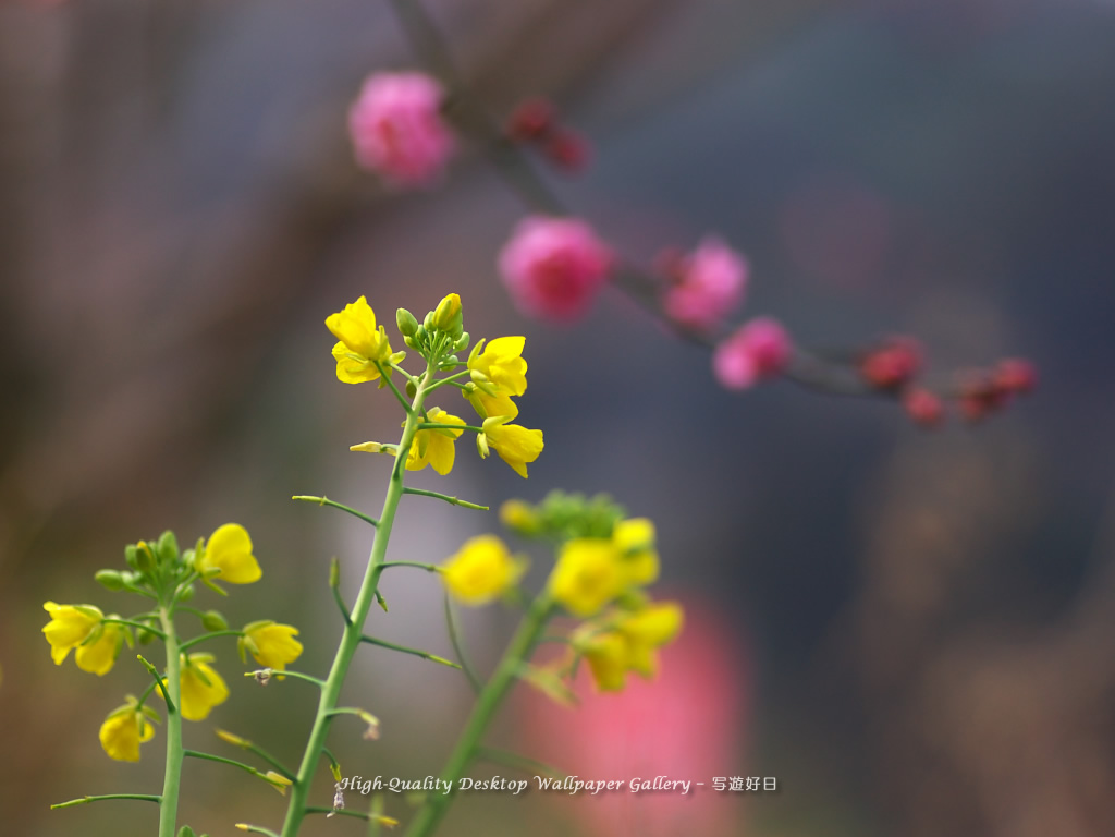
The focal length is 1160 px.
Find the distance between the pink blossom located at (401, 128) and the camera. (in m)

0.256

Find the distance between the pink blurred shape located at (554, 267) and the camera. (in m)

0.254

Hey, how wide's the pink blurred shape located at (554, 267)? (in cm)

2.5

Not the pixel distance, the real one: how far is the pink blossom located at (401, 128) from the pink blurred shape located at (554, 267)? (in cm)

4.6

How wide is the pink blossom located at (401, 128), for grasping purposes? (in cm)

2.6

